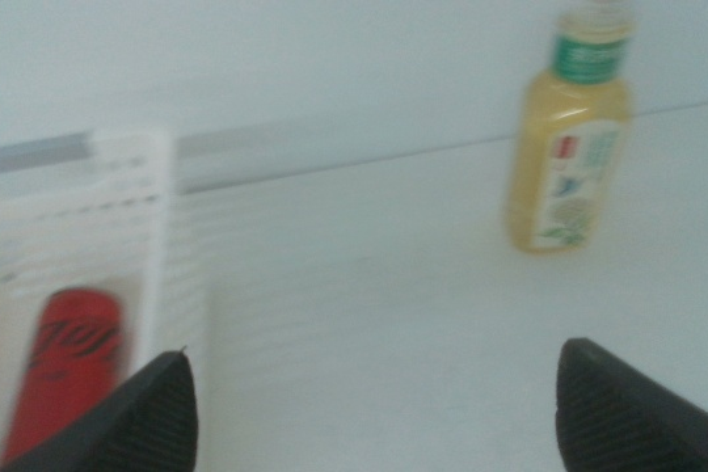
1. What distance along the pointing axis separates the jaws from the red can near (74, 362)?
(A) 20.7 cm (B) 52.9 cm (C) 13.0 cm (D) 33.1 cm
(A) 20.7 cm
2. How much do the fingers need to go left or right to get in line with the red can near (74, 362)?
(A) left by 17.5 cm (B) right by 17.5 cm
(A) left by 17.5 cm
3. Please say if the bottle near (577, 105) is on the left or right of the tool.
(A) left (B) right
(B) right
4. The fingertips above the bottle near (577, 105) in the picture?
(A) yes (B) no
(B) no
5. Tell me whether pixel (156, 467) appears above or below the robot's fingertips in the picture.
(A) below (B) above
(A) below
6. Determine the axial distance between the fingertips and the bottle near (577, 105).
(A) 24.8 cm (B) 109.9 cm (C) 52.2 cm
(A) 24.8 cm
